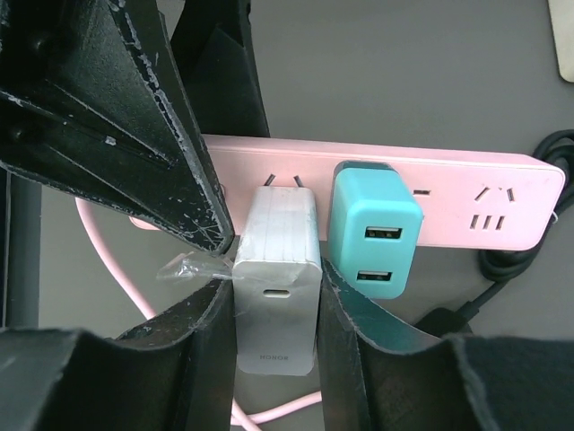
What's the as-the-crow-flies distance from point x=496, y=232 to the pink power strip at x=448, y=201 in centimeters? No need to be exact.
Around 3cm, point to point.
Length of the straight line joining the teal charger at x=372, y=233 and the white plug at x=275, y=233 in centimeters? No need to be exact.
Roughly 3cm in a straight line.
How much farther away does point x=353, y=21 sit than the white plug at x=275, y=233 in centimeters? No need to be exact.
My estimate is 23cm.
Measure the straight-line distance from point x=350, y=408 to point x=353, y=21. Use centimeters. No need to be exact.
Approximately 38cm.
